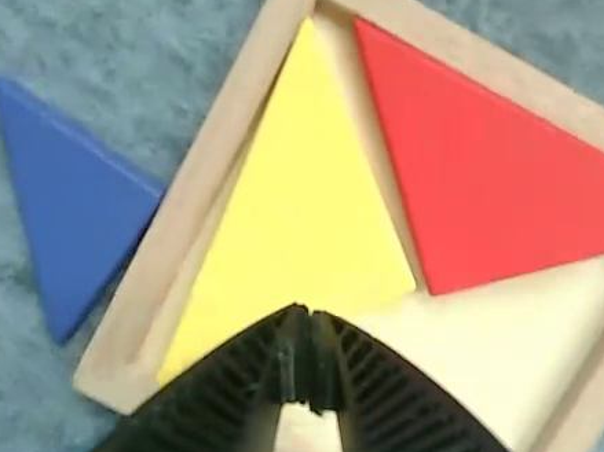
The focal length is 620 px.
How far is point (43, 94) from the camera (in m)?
0.149
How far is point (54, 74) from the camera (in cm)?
14.9
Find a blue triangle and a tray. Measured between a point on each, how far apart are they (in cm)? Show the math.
Blue triangle: at (61, 194), depth ~ 14.4 cm
Tray: at (200, 172), depth ~ 14.4 cm
Gap across the image ~ 3.2 cm
Depth gap = 14.4 - 14.4 = 0.0 cm
Distance = sqrt(gap across the image**2 + depth gap**2) = sqrt(3.2**2 + 0.0**2) = 3.2 cm
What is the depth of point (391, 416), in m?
0.095
